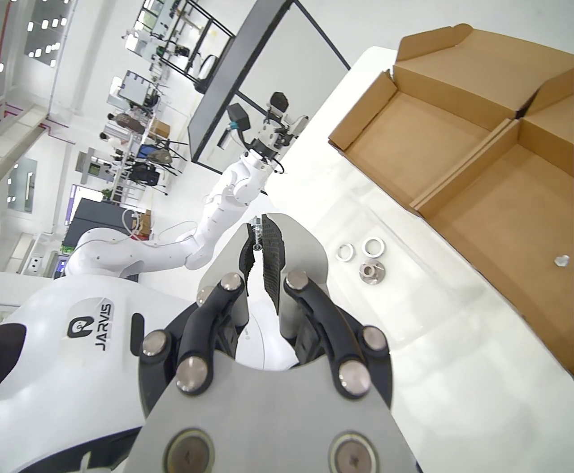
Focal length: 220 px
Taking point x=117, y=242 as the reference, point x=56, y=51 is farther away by 128 inches.
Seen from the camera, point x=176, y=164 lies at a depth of 160 inches.
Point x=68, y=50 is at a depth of 150 inches.
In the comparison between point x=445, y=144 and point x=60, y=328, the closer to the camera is point x=60, y=328.
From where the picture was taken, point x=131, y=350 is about 12 inches away.
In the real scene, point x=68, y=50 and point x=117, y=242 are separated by 239 inches, point to point.
